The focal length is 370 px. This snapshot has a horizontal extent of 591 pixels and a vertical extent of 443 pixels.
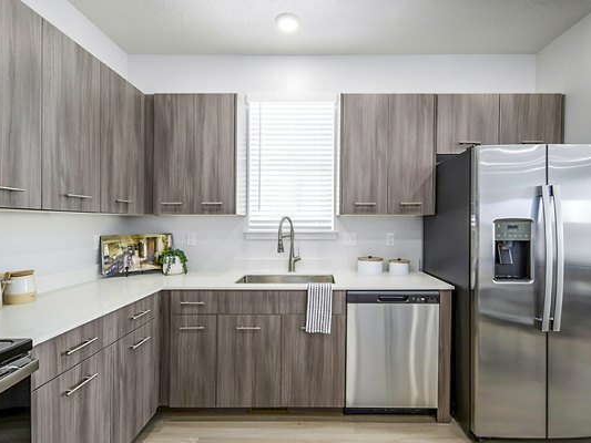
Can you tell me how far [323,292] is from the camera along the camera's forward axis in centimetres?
239

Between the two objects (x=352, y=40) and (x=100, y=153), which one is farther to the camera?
(x=352, y=40)

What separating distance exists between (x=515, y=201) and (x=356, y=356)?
1370mm

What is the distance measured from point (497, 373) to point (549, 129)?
71.2 inches

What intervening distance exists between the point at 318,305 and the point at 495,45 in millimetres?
2448

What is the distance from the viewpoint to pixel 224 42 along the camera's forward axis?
9.44 feet

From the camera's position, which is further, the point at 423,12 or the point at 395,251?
the point at 395,251

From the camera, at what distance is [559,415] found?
2069 mm

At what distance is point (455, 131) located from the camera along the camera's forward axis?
2.68 meters

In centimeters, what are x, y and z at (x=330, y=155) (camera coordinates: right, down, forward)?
(30, -56, 309)

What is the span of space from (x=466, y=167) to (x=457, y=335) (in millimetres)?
1083

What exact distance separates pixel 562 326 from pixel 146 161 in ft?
9.68

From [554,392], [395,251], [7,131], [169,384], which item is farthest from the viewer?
[395,251]

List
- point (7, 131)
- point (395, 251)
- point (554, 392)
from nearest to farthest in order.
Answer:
1. point (7, 131)
2. point (554, 392)
3. point (395, 251)

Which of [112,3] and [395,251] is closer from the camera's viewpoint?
[112,3]

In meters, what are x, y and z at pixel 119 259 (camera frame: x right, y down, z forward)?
(-1.32, 0.29, 2.80)

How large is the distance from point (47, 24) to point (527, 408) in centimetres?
323

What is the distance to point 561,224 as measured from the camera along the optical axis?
201 centimetres

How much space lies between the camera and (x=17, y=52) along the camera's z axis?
5.17ft

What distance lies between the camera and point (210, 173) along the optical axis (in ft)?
9.18

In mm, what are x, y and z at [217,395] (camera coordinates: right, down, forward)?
(-507, 1146, 2427)

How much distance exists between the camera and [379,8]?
2.36 m

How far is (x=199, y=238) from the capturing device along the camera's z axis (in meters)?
3.15
